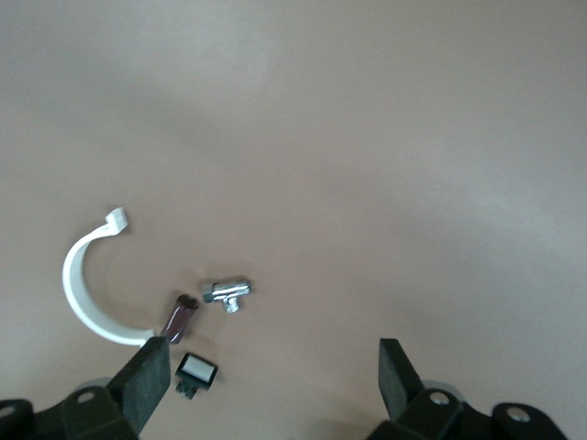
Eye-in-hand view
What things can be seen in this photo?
A white curved piece, a dark cylinder, a shiny metal T-shaped fitting, a small black item with a pale rectangular face, and two black gripper fingers are in view.

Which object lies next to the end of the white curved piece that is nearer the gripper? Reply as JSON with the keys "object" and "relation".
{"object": "dark cylinder", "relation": "next to"}

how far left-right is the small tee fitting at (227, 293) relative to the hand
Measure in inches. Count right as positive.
-3.0

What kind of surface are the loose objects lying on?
A plain, smooth greyish-beige surface

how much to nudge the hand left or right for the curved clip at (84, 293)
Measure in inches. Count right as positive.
-10.8

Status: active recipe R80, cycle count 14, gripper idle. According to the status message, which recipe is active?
Recipe R80

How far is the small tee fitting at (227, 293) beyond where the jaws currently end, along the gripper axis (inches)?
10.9

